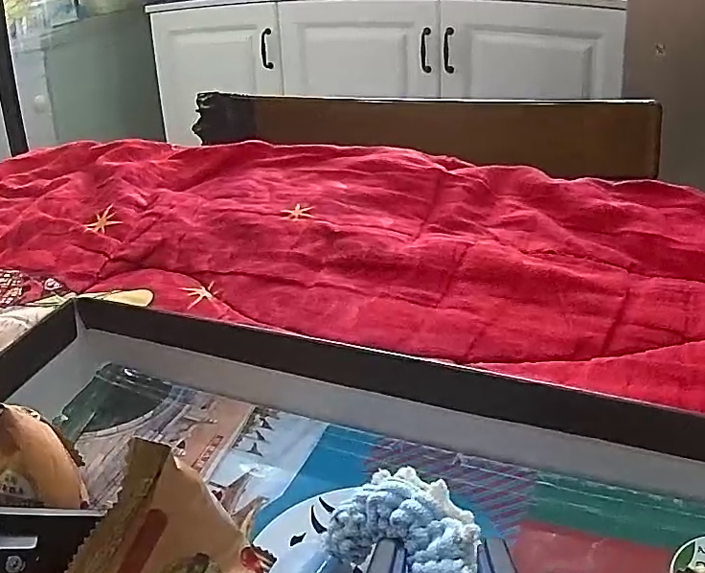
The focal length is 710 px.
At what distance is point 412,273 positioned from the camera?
0.350 metres

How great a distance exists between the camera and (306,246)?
0.384 meters

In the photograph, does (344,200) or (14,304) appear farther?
(344,200)

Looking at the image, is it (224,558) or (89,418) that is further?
(89,418)

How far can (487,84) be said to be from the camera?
1.644 metres

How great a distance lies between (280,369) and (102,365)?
87 mm

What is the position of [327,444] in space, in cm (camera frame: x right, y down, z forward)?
(-0.9, 5.2, 23.5)

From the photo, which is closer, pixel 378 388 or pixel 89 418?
pixel 378 388

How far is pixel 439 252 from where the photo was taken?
0.358 meters

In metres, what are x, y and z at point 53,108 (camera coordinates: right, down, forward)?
(-0.893, -0.544, 1.955)

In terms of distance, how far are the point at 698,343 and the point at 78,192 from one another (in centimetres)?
43.1

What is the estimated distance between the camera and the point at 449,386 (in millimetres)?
220

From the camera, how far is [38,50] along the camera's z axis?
1852mm

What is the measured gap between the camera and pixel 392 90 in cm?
176.3

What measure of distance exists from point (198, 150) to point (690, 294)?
14.42 inches

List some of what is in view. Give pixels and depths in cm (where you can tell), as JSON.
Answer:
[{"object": "shallow black box", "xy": [544, 405], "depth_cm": 20.7}, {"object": "light blue knitted ring", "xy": [415, 547]}]

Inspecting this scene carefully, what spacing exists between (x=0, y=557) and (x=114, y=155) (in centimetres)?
44.8

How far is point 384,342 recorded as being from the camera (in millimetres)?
303
